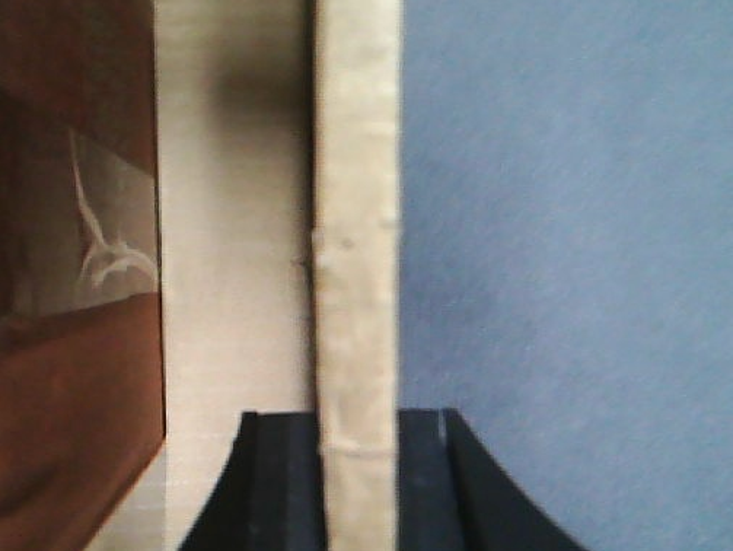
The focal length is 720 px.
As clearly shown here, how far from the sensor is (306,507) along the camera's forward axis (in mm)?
86

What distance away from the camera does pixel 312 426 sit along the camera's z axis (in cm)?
10.1

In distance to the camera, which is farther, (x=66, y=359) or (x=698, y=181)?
(x=698, y=181)

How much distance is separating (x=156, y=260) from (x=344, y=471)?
16.7cm

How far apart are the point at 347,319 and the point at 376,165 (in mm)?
17

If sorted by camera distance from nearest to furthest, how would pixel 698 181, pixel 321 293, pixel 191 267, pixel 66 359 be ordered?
pixel 321 293, pixel 66 359, pixel 191 267, pixel 698 181

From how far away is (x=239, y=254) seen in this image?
0.255 metres

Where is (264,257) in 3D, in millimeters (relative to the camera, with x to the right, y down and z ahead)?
(-37, -7, 258)

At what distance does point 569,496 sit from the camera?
1.003 feet

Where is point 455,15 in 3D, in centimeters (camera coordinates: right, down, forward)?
(3.5, -10.4, 28.9)

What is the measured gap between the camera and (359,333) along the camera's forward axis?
0.079m

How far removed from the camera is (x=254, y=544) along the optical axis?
8.1cm

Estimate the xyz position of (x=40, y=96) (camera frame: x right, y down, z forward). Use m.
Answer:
(-0.060, -0.033, 0.132)

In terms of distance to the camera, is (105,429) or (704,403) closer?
(105,429)

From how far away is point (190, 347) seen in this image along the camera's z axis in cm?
25.0

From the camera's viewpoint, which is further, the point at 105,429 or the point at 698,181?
the point at 698,181

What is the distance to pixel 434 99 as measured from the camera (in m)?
0.294

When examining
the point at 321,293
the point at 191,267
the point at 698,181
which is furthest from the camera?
the point at 698,181

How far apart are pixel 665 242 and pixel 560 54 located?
8.9 centimetres

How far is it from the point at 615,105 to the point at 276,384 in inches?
7.09

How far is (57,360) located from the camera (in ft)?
0.443

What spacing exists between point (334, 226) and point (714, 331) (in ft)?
0.908

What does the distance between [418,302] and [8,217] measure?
198 mm
